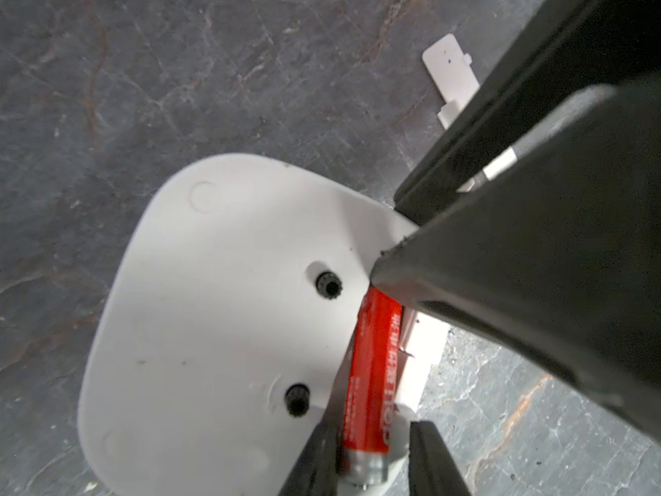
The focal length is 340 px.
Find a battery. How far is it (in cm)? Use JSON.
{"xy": [368, 414], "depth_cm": 8.9}
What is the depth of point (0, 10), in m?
0.097
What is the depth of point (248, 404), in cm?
8.5
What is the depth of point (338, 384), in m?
0.092
